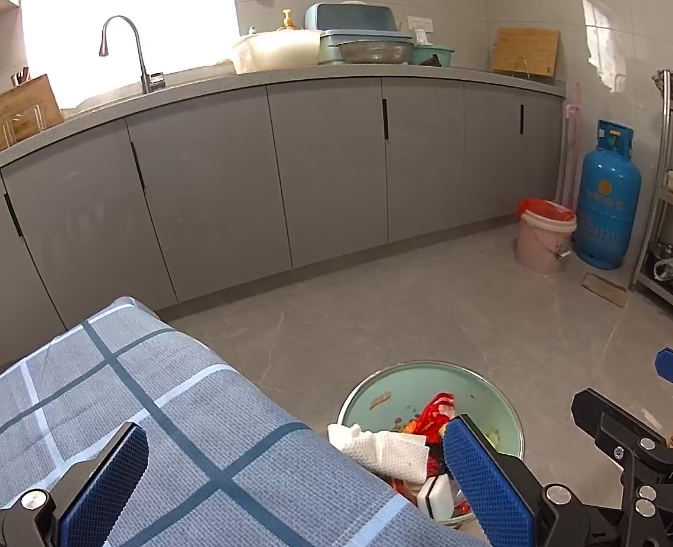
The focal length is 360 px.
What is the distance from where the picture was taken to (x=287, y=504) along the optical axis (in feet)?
0.670

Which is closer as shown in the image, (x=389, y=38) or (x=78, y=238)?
(x=78, y=238)

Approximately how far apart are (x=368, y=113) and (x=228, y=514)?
1226 mm

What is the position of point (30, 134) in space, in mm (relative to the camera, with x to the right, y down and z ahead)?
(-1154, -604, 975)

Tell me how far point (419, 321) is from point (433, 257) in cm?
43.5

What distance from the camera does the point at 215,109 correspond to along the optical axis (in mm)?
958

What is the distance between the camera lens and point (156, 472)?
0.224m

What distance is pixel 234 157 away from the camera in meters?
1.051

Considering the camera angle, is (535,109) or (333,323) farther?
(535,109)

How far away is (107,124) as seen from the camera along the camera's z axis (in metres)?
0.826

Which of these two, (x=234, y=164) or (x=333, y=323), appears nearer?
(x=234, y=164)

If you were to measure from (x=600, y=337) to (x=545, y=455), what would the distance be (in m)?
0.576

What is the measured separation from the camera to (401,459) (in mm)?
313

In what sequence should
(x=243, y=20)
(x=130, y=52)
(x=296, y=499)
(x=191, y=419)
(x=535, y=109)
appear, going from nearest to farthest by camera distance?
(x=296, y=499) < (x=191, y=419) < (x=130, y=52) < (x=243, y=20) < (x=535, y=109)

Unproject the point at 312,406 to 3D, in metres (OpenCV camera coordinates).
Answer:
(-0.058, 0.337, 0.883)

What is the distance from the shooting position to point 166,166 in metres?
0.964

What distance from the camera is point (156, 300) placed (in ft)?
3.700

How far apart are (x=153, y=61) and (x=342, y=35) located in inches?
30.67

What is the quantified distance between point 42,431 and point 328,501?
28.3cm

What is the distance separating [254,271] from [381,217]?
1.715ft

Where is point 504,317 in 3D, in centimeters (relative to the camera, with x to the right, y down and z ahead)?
(57.7, 13.4, 114.9)

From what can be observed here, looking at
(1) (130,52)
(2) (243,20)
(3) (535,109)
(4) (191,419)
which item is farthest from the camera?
(3) (535,109)

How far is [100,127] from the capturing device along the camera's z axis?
0.817 metres
